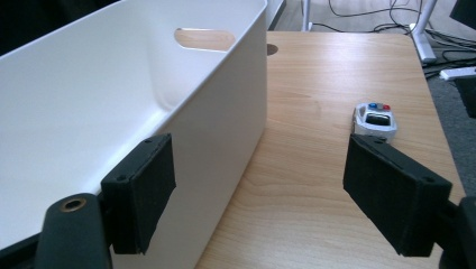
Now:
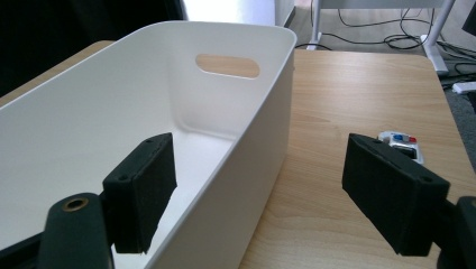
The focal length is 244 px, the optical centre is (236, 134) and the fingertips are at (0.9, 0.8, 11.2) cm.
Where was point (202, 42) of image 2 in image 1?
[179, 15]
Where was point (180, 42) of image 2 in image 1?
[158, 15]
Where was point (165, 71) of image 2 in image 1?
[145, 47]
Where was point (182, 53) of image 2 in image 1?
[160, 28]
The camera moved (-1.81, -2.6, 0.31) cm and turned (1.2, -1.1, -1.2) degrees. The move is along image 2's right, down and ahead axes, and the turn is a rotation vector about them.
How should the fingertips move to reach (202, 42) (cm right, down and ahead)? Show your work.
Match in image 1: (179, 15)
Lens distortion: small
Corrected for the turn = (179, 15) rotated by (-1.2, 1.1, 1.2) degrees = (187, 21)
Disparity in y = 21 - 42 = -21 px
Pixels from centre = 21 - 134 = -113 px
Depth = (focal length * move down - pixels from centre * move ahead) / disparity = (244 * (-2.6) - (-113) * 0.31) / (-21) = (-634.4 - (-35.03)) / (-21) = -599.37 / (-21) = 28.5 cm
Right of the camera: about -4.0 cm
Down from the camera: about -10.9 cm
Offset = (right, down, depth) - fingertips = (-4.0, -10.9, 28.5) - (0.9, 0.8, 11.2) = (-4.9, -11.7, 17.3) cm
Would the fingertips close on that exact spot? no
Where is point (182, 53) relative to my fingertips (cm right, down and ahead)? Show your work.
Match in image 1: (160, 28)
Lens distortion: small
Corrected for the turn = (160, 28) rotated by (-1.2, 1.1, 1.2) degrees = (168, 33)
Disparity in y = 33 - 53 = -20 px
Pixels from centre = 33 - 134 = -101 px
Depth = (focal length * move down - pixels from centre * move ahead) / disparity = (244 * (-2.6) - (-101) * 0.31) / (-20) = (-634.4 - (-31.31)) / (-20) = -603.09 / (-20) = 30.2 cm
Right of the camera: about -6.8 cm
Down from the camera: about -10.1 cm
Offset = (right, down, depth) - fingertips = (-6.8, -10.1, 30.2) - (0.9, 0.8, 11.2) = (-7.7, -10.9, 19.0) cm
Would the fingertips close on that exact spot? no
